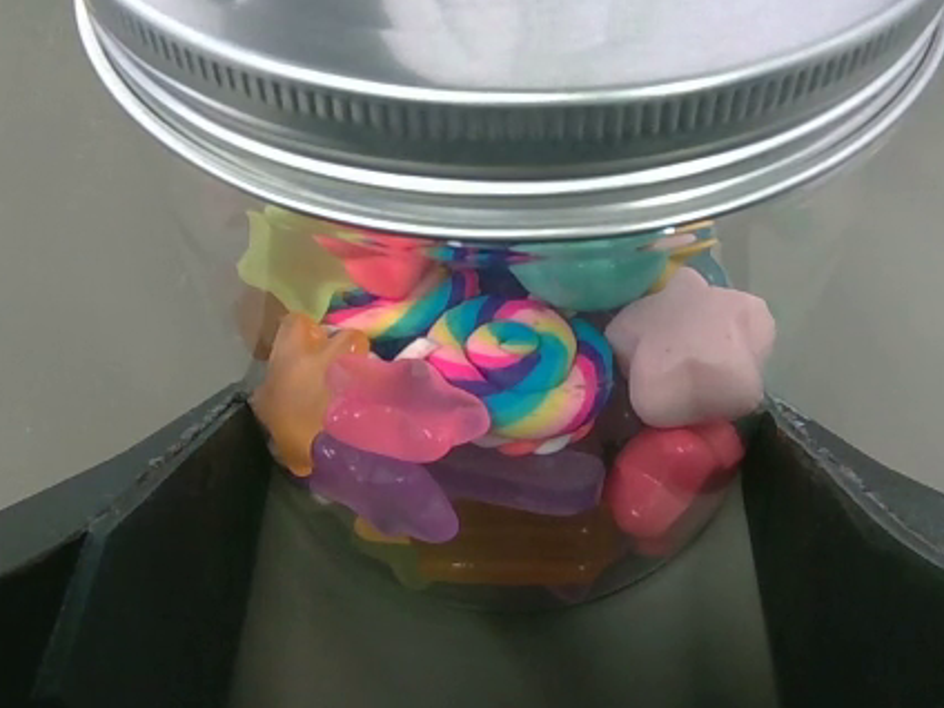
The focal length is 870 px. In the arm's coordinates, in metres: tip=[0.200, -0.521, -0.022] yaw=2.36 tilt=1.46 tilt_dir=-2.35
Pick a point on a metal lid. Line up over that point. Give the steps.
Metal lid: at (470, 1)
Where the gripper would land: (504, 413)
Gap right in the picture ≈ 0.000 m
Gap up in the picture ≈ -0.007 m (measured parallel to the ground, though from here the point appears above the landing spot)
Picture right, in the arm's axes = (cos(yaw), sin(yaw)) = (cos(2.36), sin(2.36)) = (-0.710, 0.704)
Picture up, in the arm's axes = (-sin(yaw), cos(yaw)) = (-0.704, -0.710)
Move = gap right · picture right + gap up · picture up = 0.000 · (-0.710, 0.704) + (-0.007) · (-0.704, -0.710) = (0.005, 0.005) m
New position = tip + move = (0.200, -0.521) + (0.005, 0.005) = (0.205, -0.516) m
Distance to move = √(0.005² + 0.005²) = 0.007 m
Lined up already (within 0.02 m)? 0.007 < 0.02, so yes
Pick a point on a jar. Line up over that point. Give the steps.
Jar: at (484, 45)
Where the gripper would land: (504, 413)
Gap right in the picture ≈ 0.001 m
Gap up in the picture ≈ -0.013 m (measured parallel to the ground, though from here the point appears above the landing spot)
Picture right, in the arm's axes = (cos(yaw), sin(yaw)) = (cos(2.36), sin(2.36)) = (-0.710, 0.704)
Picture up, in the arm's axes = (-sin(yaw), cos(yaw)) = (-0.704, -0.710)
Move = gap right · picture right + gap up · picture up = 0.001 · (-0.710, 0.704) + (-0.013) · (-0.704, -0.710) = (0.008, 0.010) m
New position = tip + move = (0.200, -0.521) + (0.008, 0.010) = (0.208, -0.511) m
Distance to move = √(0.008² + 0.010²) = 0.013 m
Lined up already (within 0.02 m)? 0.013 < 0.02, so yes
